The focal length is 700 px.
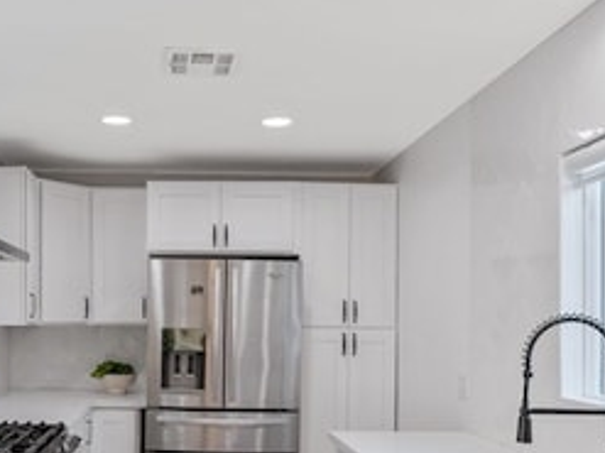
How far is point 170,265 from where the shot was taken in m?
4.03

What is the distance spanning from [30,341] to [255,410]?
1.73 m

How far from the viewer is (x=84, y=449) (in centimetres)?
375

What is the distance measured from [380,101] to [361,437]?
60.3 inches

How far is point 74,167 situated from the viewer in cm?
458

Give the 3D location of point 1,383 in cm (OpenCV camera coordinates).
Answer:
(-195, 101, 422)

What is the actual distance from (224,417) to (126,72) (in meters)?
2.06

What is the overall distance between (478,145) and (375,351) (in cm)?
154

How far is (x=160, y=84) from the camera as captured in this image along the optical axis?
10.0 feet

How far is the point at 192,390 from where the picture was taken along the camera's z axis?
3.97 metres

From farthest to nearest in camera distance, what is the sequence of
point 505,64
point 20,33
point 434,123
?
point 434,123, point 505,64, point 20,33

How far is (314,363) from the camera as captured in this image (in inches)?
168

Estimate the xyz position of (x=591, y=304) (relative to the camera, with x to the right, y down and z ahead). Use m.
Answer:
(0.97, 0.29, 2.57)

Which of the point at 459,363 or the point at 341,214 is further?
the point at 341,214

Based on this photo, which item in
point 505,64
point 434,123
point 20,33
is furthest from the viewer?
point 434,123

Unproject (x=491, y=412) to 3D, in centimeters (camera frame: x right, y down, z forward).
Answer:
(78, 81, 305)

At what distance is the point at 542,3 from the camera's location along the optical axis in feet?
7.93

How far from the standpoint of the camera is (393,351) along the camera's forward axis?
4.35m

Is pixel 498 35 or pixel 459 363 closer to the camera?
pixel 498 35

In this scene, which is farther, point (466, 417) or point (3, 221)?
point (3, 221)

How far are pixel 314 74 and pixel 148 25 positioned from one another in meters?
0.80

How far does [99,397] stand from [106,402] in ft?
0.77

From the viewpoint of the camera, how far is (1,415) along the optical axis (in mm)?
3553
